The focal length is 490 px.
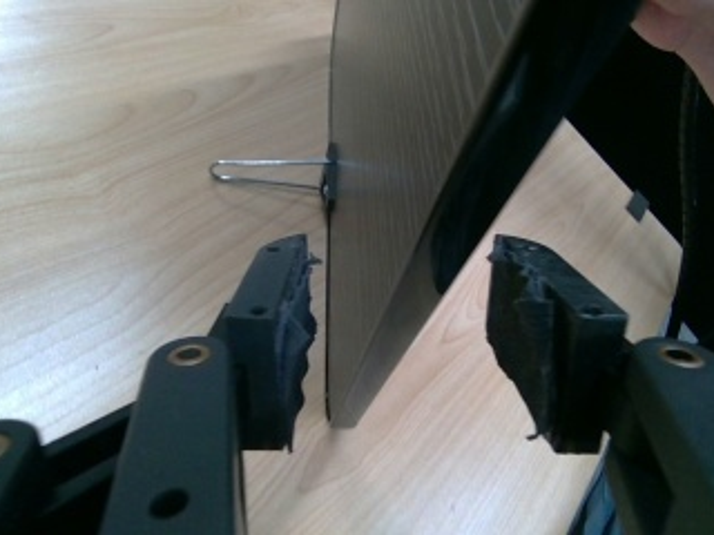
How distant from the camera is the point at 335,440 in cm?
24.3

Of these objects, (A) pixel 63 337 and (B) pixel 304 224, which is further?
(B) pixel 304 224

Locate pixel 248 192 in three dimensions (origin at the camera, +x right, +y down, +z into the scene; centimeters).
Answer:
(-6.5, -4.5, 28.9)

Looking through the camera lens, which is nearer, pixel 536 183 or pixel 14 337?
pixel 14 337

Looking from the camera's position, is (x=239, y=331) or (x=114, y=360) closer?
(x=239, y=331)

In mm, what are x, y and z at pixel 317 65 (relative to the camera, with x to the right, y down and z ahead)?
(-31, -158, 377)

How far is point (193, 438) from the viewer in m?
0.057

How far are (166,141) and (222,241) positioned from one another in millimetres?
71

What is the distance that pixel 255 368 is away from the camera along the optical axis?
0.079 meters

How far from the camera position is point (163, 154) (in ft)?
0.899

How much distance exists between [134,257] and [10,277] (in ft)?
0.171

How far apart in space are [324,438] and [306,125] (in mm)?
209

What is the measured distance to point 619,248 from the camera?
1.480 feet

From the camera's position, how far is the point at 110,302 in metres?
0.224

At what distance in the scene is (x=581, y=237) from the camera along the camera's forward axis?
43.2 centimetres

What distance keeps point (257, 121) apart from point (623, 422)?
0.293 meters

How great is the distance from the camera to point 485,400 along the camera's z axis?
11.71 inches
